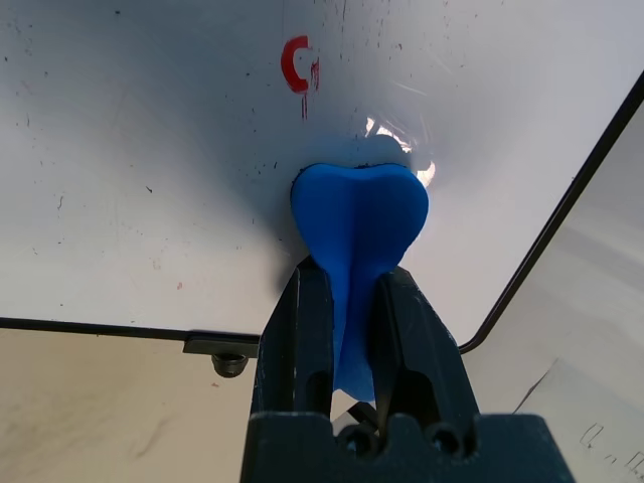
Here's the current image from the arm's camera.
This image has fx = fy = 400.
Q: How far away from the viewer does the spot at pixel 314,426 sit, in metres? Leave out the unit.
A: 0.061
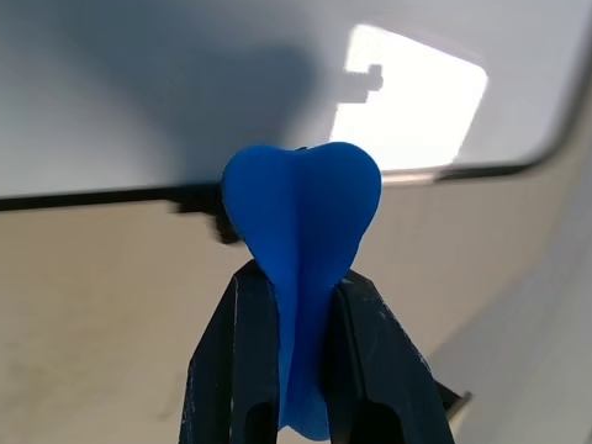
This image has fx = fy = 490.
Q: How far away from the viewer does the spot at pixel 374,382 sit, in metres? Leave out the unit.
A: 0.082
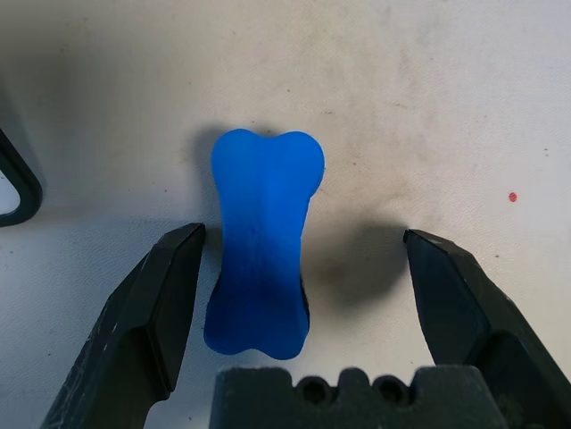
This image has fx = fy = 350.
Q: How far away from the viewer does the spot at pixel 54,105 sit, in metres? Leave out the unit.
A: 0.128
